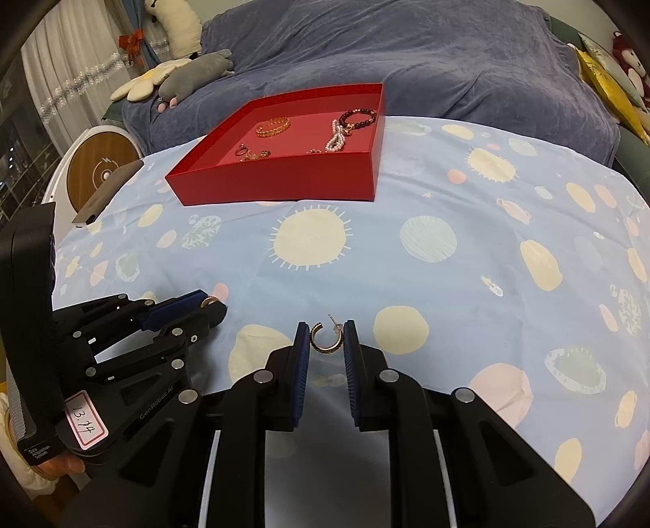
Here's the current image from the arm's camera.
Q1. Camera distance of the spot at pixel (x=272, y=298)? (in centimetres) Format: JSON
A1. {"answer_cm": 17.5}

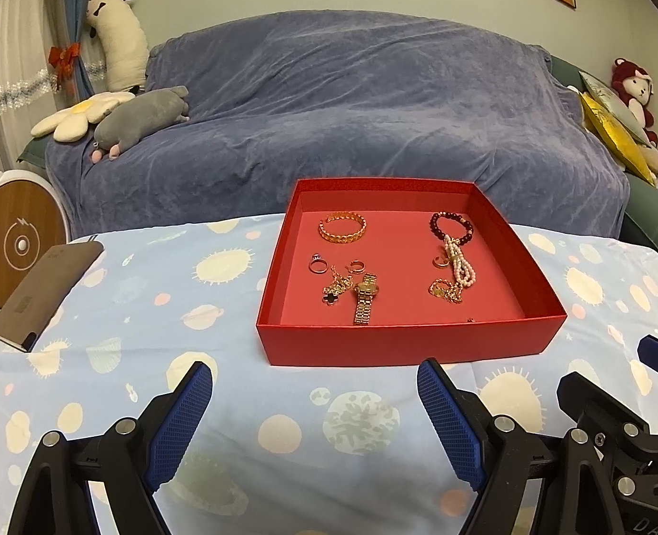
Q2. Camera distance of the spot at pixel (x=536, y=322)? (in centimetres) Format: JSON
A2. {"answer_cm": 17.8}

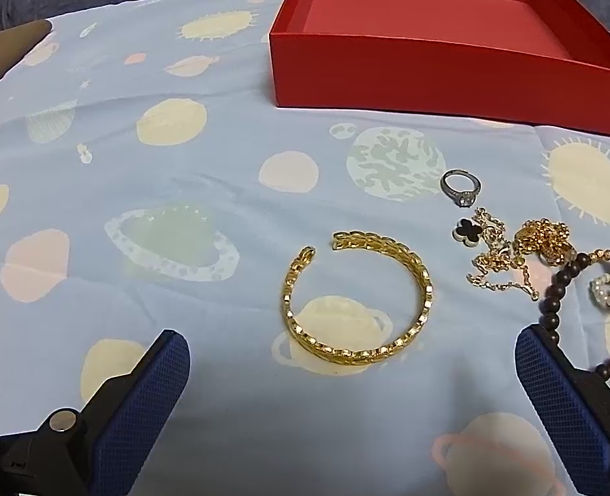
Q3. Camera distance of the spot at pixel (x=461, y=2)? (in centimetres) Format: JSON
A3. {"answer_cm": 32.4}

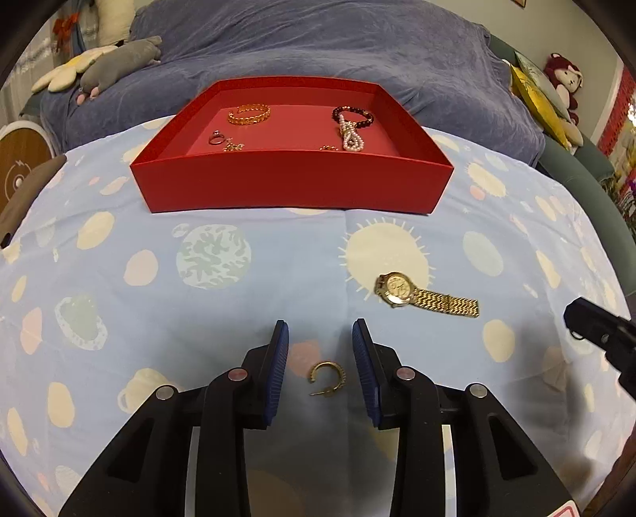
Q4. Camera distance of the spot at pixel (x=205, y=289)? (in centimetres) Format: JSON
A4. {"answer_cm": 13.6}

